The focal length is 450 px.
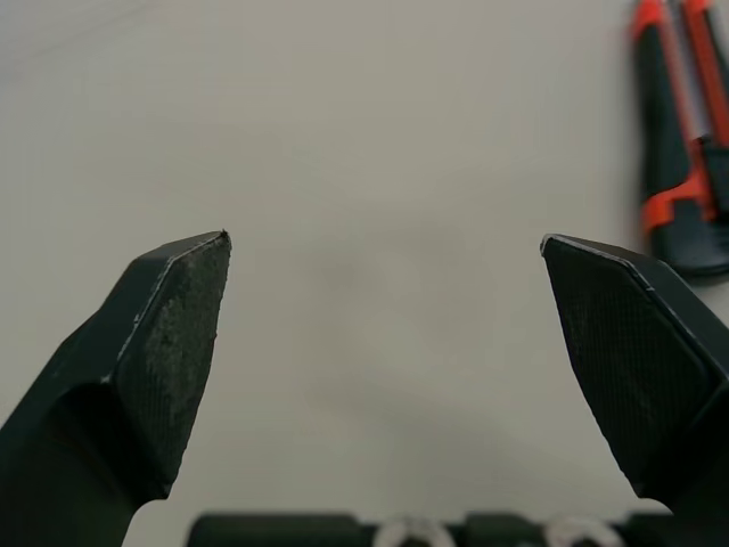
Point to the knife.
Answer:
(682, 149)

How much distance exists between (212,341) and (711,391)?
0.08 metres

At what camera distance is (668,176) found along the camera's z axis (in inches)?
6.83

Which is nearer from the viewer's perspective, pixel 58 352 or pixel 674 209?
pixel 58 352

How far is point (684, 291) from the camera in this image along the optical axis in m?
0.07

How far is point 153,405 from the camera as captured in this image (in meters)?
0.06

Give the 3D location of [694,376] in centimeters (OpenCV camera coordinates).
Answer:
(4.2, 1.3, 5.7)

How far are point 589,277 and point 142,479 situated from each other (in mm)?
78

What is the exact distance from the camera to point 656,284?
6.6 centimetres

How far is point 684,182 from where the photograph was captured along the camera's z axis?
169 millimetres

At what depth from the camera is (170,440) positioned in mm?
67

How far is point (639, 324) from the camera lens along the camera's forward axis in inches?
2.59

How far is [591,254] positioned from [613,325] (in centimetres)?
1.4

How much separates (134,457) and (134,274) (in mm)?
26

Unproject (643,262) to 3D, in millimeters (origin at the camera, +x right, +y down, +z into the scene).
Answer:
(44, -2, 71)

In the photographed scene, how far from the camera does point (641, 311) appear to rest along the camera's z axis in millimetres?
65
